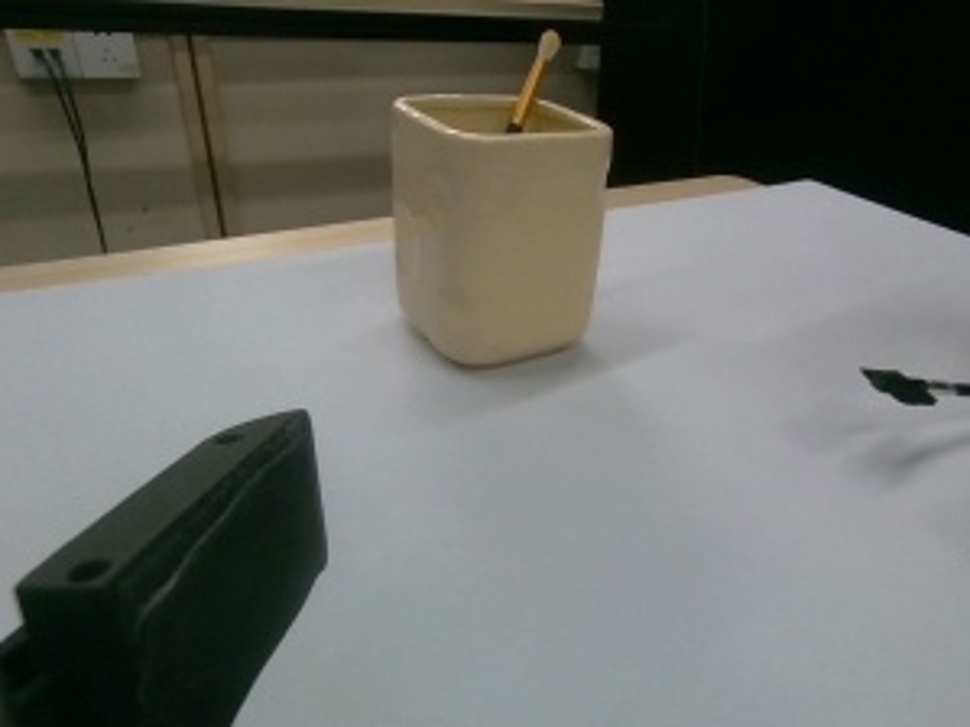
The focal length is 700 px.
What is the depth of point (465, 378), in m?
0.32
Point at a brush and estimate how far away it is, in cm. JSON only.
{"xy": [549, 40], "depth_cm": 34.4}
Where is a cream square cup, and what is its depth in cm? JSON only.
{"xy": [497, 189], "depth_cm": 28.3}
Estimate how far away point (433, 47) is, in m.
1.51
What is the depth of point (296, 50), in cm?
134.9
